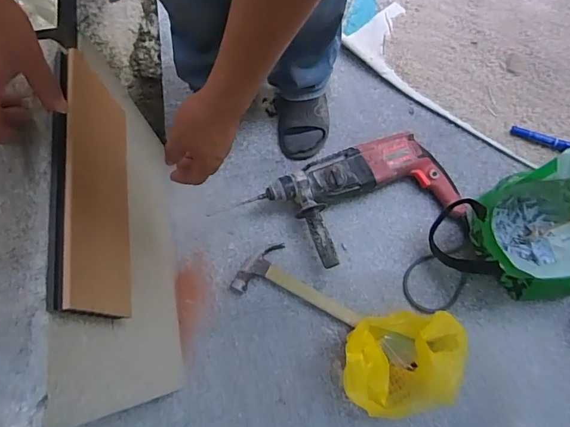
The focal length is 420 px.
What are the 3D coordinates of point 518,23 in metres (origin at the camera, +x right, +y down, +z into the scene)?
(0.573, -0.467, 1.023)

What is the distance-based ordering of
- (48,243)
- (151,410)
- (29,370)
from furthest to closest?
(151,410) > (48,243) > (29,370)

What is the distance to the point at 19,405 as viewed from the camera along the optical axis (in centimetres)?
37.3

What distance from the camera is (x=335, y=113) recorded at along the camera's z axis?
98.2 cm

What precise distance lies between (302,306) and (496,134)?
59.7 centimetres

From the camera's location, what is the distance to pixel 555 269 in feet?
2.35

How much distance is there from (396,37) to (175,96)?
575 millimetres

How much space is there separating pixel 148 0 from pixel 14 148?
90.3 centimetres

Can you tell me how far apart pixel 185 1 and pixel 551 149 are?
0.83 metres

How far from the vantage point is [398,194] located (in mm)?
925

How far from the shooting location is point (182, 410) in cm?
80.7

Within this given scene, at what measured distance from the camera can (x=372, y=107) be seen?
3.257 ft

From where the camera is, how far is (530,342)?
837mm

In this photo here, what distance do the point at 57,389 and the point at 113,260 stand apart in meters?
0.16

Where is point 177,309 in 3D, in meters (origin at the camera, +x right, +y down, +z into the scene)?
(-0.222, 0.199, 0.864)

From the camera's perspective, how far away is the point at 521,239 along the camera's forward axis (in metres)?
0.88

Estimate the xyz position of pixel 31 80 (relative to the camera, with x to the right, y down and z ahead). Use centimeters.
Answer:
(-24.2, -12.8, 39.9)

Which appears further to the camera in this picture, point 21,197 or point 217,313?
point 217,313

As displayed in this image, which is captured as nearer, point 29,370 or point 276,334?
point 29,370

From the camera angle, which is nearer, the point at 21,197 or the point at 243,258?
the point at 21,197

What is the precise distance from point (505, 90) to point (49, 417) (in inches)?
41.92

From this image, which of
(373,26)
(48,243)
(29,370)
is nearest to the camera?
(29,370)

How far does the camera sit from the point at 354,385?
0.68m
